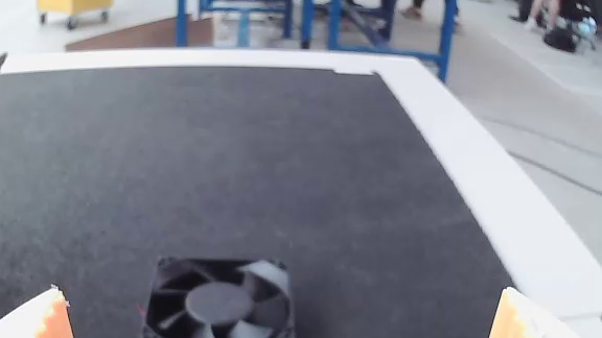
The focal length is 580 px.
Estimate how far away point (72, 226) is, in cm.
48.4
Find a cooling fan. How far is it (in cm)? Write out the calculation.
Location: (220, 314)
Edges: (145, 318), (293, 321)
Span in pixels = sqrt((293 - 145)^2 + (321 - 318)^2) = 148 px
True span ≈ 9.2 cm
Distance from the camera = focal length * true span / span in pixels = 580 * 9.2 / 148 = 36.1 cm
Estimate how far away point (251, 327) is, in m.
0.35
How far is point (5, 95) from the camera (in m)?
0.80
